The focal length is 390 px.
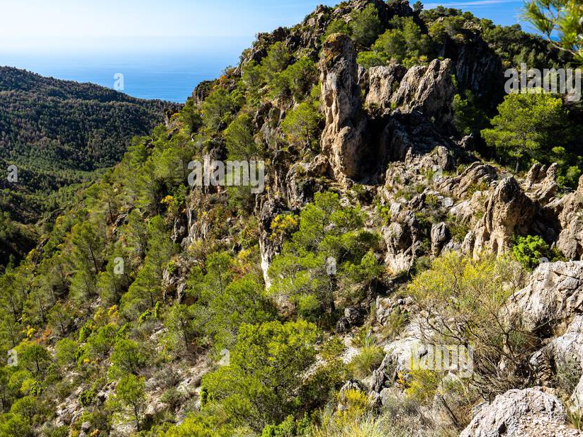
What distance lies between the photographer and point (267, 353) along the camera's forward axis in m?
17.6

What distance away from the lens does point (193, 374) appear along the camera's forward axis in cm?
2584

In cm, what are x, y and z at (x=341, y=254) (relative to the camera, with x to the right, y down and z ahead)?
(282, 219, 2498)

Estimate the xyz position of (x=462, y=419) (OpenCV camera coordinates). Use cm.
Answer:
(435, 528, 1131)

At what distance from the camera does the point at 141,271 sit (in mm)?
39951

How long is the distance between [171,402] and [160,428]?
4284 mm

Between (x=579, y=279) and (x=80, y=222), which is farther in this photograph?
(x=80, y=222)

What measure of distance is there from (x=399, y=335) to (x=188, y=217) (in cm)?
3017

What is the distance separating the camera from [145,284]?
38.6m

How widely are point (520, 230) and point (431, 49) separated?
36574mm

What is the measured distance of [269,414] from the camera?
16.5m

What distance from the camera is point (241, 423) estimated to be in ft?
53.4

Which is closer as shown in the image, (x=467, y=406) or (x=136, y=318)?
(x=467, y=406)

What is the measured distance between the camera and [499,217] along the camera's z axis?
60.0ft

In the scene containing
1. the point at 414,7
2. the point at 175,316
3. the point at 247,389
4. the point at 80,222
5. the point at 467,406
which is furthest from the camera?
the point at 414,7

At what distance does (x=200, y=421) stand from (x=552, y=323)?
14.0m

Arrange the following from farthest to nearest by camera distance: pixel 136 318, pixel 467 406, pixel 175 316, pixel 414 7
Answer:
pixel 414 7 > pixel 136 318 > pixel 175 316 > pixel 467 406

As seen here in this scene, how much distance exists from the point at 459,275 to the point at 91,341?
1319 inches

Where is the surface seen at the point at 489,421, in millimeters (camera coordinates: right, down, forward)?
(3778, 3973, 8553)

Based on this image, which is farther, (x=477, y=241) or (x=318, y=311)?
(x=318, y=311)

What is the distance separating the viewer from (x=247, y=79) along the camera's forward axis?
186 ft

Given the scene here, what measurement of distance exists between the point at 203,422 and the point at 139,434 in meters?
6.31

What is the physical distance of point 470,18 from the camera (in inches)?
2683
